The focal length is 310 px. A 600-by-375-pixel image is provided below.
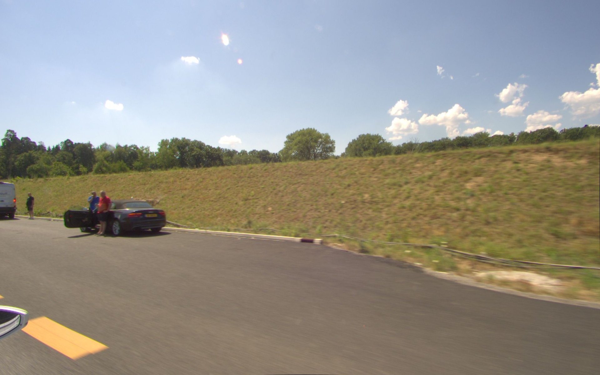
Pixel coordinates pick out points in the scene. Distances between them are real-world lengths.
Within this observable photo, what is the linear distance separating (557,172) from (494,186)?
1.88 metres

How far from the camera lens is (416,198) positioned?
35.9 feet

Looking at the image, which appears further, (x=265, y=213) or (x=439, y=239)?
(x=265, y=213)

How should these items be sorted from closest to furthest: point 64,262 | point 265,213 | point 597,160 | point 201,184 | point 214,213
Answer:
point 64,262 < point 597,160 < point 265,213 < point 214,213 < point 201,184

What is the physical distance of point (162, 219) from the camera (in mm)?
12732

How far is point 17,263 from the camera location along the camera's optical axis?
7.04 meters

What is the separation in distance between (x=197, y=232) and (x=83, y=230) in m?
5.44

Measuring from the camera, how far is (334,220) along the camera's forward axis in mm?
11764

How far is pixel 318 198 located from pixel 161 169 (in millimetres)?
18518

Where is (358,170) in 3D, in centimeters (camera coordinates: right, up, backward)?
(275, 102, -1439)

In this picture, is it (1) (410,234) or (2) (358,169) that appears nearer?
(1) (410,234)

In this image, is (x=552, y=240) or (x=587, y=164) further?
(x=587, y=164)

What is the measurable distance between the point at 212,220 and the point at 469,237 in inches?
429

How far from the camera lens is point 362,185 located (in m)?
13.0

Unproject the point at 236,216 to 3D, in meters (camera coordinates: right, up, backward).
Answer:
(-3.02, -1.05, -14.56)

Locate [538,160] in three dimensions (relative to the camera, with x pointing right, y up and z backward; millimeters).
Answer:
(8179, 1069, -10525)

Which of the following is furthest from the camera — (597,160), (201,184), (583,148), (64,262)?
(201,184)

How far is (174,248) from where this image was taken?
30.0 feet

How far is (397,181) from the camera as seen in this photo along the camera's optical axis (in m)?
12.3

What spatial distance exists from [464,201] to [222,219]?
10.3 meters

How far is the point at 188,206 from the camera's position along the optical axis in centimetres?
1733

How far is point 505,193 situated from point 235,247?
8.56 m

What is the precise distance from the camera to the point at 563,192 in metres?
8.93
